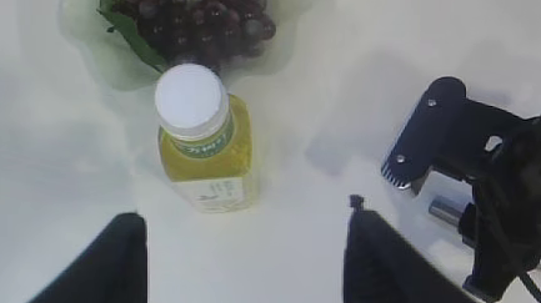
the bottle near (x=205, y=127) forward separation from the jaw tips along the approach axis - 20 cm
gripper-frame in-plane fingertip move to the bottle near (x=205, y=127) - left 2 cm, down 6 cm
